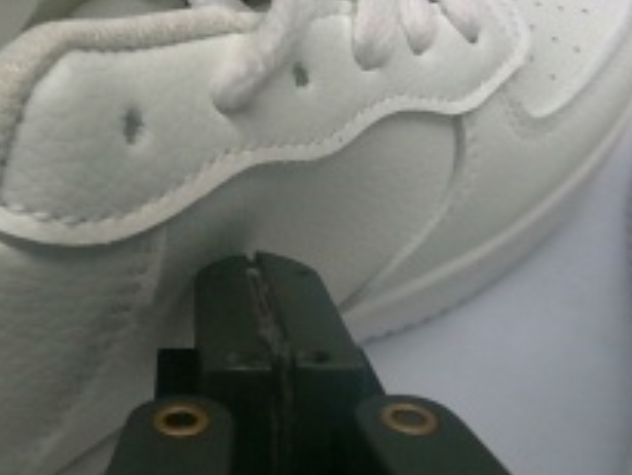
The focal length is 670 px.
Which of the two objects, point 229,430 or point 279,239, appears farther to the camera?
point 279,239

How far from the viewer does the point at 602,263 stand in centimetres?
20.1

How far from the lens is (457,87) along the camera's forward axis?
15.7 cm

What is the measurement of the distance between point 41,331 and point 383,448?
6.4 centimetres

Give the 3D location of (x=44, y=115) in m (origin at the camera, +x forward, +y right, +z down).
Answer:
(0.096, -0.040, -0.018)

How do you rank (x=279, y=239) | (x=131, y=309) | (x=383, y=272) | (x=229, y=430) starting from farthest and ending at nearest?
(x=383, y=272) → (x=279, y=239) → (x=131, y=309) → (x=229, y=430)

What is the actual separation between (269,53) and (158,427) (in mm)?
73

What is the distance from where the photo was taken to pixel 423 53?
0.493 feet

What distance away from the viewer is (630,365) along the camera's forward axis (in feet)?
0.605

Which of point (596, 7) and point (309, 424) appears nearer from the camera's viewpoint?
point (309, 424)

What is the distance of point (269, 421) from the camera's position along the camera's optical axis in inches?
3.11

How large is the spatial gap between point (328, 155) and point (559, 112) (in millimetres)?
71

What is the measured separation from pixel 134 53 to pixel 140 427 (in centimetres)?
6.3

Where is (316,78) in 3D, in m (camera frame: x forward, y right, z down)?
(0.131, -0.001, -0.030)

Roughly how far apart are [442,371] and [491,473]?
0.112m

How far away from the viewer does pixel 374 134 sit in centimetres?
14.3

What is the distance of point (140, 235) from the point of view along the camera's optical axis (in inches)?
4.33

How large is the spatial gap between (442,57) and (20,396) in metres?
0.111

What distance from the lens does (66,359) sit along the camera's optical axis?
0.309 ft

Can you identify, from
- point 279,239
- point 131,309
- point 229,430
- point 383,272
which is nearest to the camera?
point 229,430

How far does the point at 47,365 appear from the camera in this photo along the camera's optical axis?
0.338 feet

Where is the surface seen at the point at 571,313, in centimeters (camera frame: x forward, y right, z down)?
(19.1, 6.6, 2.0)

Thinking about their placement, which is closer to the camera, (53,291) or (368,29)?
(53,291)
